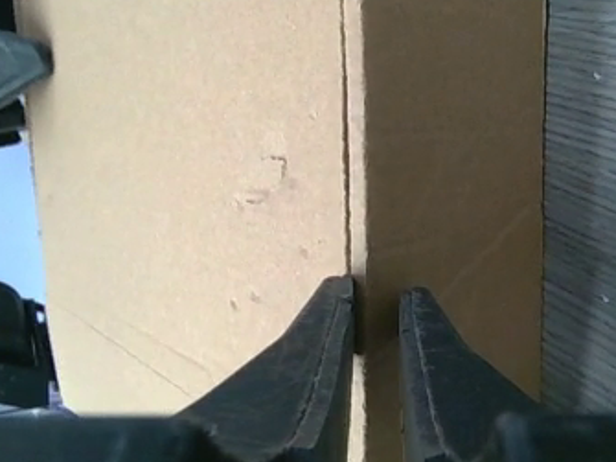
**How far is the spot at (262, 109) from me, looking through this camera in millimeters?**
167 mm.

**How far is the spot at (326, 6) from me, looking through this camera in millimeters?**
141 mm.

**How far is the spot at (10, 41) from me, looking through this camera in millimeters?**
310 mm.

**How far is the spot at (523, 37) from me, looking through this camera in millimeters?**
158 mm.

